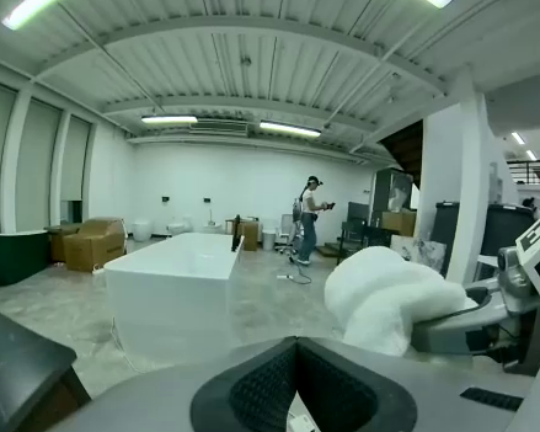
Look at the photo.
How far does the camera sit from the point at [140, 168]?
roughly 4.72 metres
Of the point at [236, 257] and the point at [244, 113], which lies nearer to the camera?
the point at [236, 257]
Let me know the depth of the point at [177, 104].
roughly 3.20 metres
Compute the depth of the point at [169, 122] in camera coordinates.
roughly 4.20 metres
